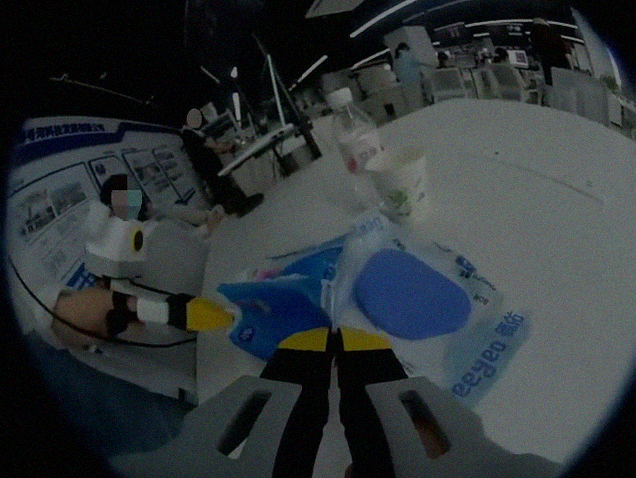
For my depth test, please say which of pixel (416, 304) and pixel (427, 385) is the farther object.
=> pixel (416, 304)
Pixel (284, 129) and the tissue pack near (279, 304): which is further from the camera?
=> pixel (284, 129)
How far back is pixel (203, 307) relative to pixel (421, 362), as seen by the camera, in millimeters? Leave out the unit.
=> 59
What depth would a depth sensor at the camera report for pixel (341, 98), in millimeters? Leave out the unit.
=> 225
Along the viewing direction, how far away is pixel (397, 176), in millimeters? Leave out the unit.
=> 214
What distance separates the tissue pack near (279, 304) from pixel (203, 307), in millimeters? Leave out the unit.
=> 82
